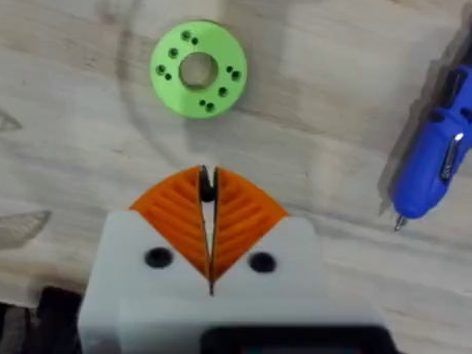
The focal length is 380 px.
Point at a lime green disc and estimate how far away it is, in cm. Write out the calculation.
Location: (199, 69)
Edge pixels: (164, 35), (232, 103)
Apparent size = sqrt((232 - 164)^2 + (103 - 35)^2) = 96 px
Real size: about 8.7 cm
Depth = focal length * real size / apparent size = 380 * 8.7 / 96 = 34.4 cm
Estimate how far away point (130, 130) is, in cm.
38.7
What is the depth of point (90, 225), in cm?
43.0
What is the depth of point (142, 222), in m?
0.16
